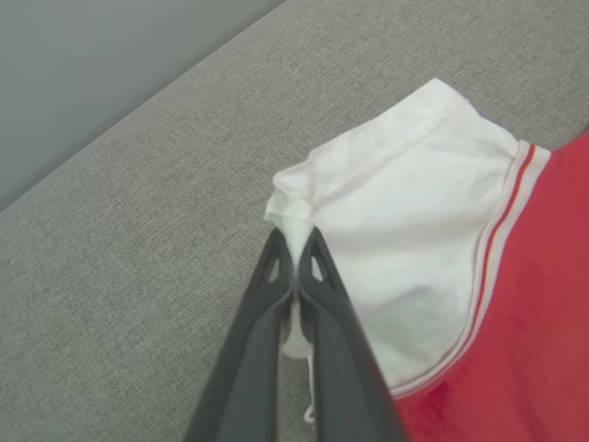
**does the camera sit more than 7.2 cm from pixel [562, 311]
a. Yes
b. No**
a

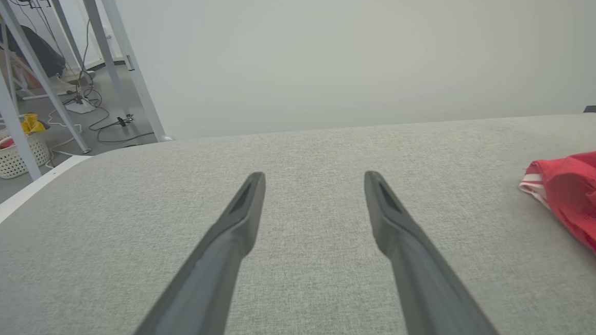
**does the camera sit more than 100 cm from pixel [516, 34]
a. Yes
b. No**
b

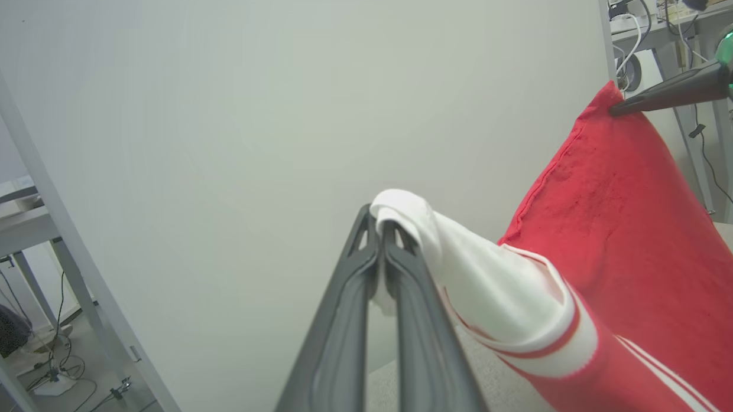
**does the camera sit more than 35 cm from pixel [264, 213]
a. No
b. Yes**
b

